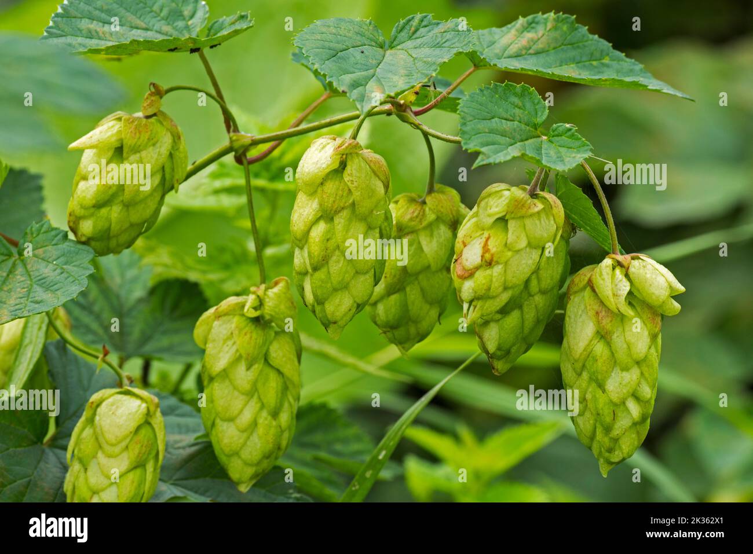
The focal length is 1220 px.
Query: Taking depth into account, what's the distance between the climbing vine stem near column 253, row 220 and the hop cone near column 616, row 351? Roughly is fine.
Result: Approximately 7cm
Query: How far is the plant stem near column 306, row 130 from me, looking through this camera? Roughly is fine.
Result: Approximately 23cm
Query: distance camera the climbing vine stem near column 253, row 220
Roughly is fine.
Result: Approximately 24cm
